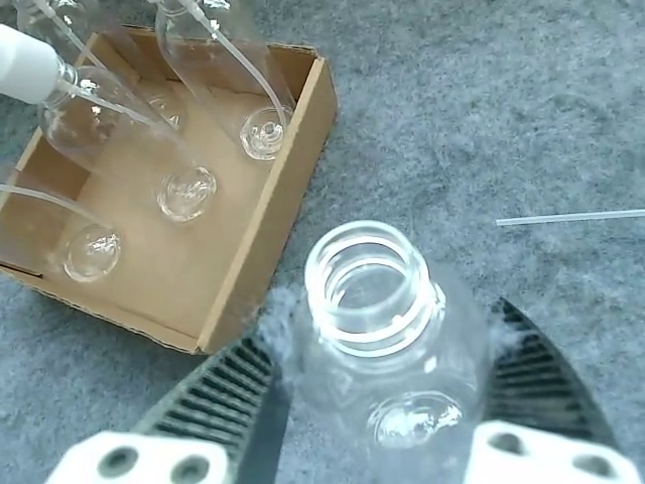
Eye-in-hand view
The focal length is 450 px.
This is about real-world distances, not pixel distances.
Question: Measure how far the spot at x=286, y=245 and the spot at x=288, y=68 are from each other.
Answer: 94mm

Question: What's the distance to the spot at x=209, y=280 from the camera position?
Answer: 245mm

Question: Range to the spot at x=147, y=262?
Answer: 258mm

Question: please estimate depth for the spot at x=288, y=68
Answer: 242mm

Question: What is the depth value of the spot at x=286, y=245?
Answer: 243mm

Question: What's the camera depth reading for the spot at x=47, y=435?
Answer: 241mm

